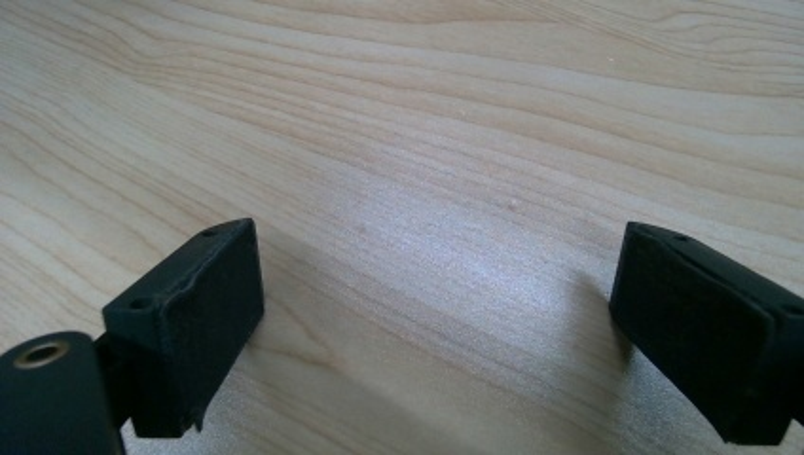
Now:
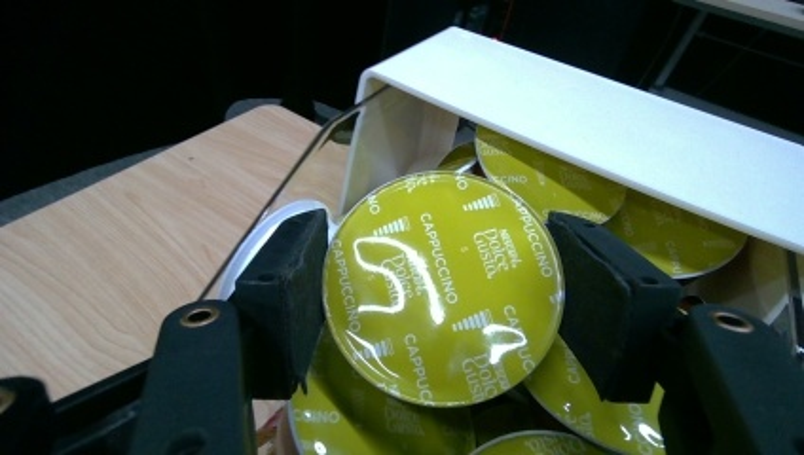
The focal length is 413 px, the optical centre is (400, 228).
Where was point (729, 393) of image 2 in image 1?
on the gripper
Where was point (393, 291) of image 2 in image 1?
out of view
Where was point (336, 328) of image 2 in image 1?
moved
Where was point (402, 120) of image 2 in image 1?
out of view
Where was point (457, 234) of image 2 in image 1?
out of view
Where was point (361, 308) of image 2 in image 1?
out of view
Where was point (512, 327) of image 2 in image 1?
out of view
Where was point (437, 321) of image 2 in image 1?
out of view
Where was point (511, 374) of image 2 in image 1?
out of view
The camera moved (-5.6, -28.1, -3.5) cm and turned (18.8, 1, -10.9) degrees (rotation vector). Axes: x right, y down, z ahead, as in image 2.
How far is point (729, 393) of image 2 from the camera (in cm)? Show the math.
In image 1: it moves with the camera, so can't triangulate
Depth ≈ 5.2 cm
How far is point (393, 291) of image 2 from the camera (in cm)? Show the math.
In image 1: out of view, so can't triangulate
Depth ≈ 8.2 cm
